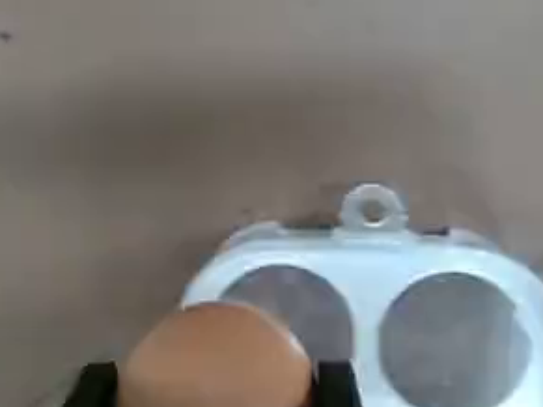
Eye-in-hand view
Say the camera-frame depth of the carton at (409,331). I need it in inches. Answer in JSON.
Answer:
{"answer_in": 7.8}
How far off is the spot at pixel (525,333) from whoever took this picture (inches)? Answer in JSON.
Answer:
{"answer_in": 7.8}
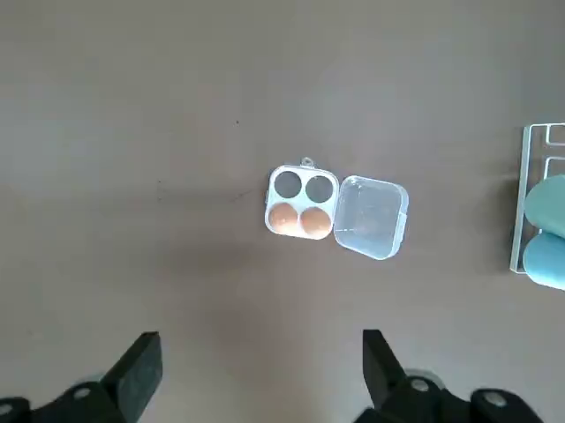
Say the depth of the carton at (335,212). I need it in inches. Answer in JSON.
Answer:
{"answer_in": 19.8}
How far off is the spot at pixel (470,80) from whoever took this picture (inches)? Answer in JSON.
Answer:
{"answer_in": 19.3}
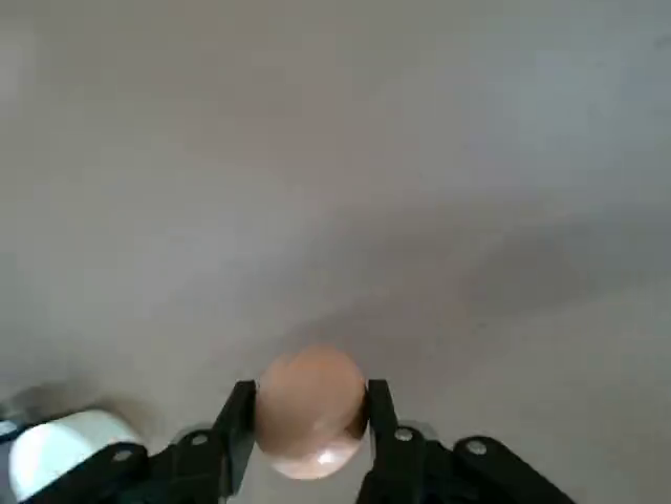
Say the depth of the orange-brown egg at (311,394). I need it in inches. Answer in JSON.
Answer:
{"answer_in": 5.2}
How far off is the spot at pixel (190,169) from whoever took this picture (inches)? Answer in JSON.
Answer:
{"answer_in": 12.0}
